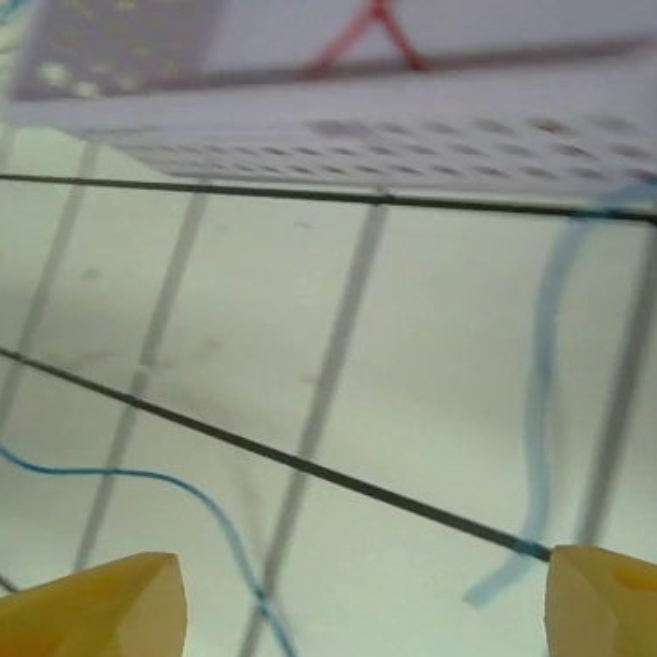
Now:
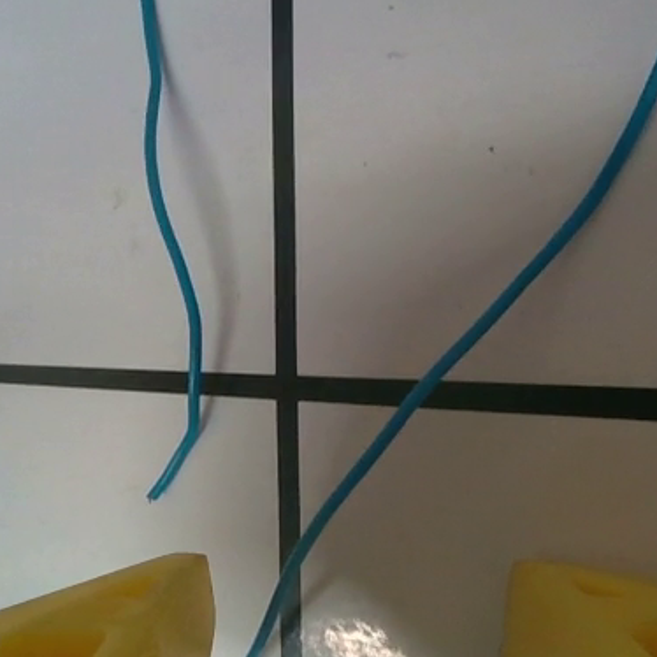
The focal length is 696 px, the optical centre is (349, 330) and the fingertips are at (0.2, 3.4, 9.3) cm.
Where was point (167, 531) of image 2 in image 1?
[483, 633]
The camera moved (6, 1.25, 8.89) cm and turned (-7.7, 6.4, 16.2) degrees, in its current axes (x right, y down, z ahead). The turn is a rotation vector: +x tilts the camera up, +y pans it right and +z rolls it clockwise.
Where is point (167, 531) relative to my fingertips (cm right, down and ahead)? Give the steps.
Match in image 1: (483, 633)
Lens distortion: small
Corrected for the turn = (483, 633) rotated by (7.7, -6.4, -16.2) degrees = (462, 489)
Disparity in x = 462 − 167 = 295 px
Pixels from centre = 462 − 349 = 113 px
Depth = (focal length × move right − pixels from centre × move ahead) / disparity = (696 × 6 − 113 × 8.89) / 295 = (4176 − 1004.57) / 295 = 3171.43 / 295 = 10.8 cm
Right of the camera = (x − centre x) × depth / focal length = (167 − 349) × 10.8 / 696 = -2.8 cm
Down from the camera = (y − centre y) × depth / focal length = (531 − 330) × 10.8 / 696 = 3.1 cm
Offset = (right, down, depth) − fingertips = (-2.8, 3.1, 10.8) − (0.2, 3.4, 9.3) = (-3.0, -0.3, 1.5) cm
Between the fingers? maybe
